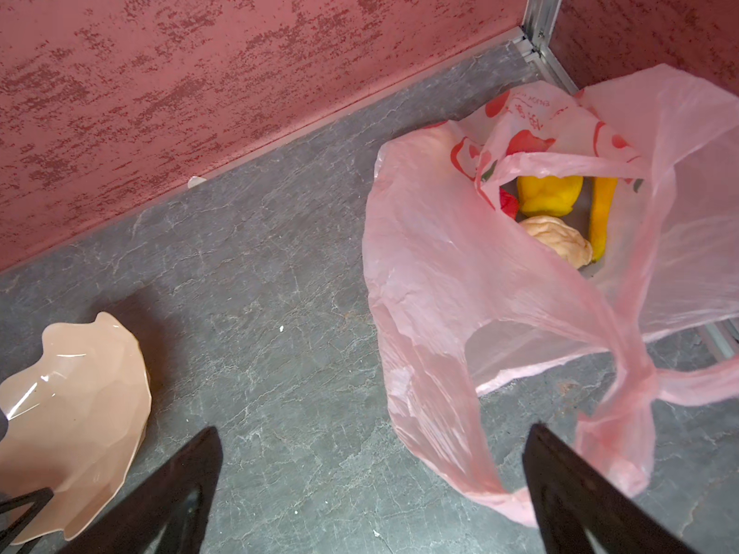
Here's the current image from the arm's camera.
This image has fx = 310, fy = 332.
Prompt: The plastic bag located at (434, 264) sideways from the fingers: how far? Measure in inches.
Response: Maybe 2.1 in right.

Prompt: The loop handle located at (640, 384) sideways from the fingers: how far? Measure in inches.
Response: Maybe 4.3 in right.

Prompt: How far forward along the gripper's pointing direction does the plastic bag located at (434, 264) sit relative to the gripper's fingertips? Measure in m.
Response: The plastic bag located at (434, 264) is 0.157 m ahead.

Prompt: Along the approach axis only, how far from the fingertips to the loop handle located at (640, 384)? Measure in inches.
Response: Looks like 1.1 in.

